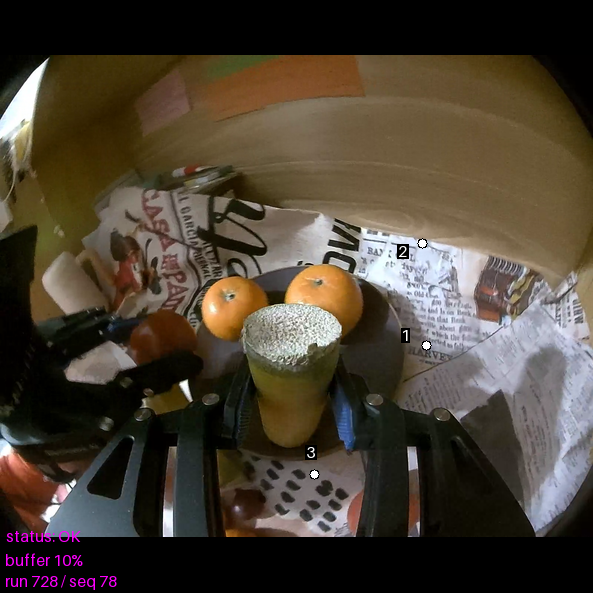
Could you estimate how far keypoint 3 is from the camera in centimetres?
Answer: approximately 12.9 centimetres
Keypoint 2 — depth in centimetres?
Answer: approximately 23.6 centimetres
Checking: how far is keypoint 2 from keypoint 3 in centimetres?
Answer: approximately 26.2 centimetres
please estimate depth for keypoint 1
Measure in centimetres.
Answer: approximately 18.5 centimetres
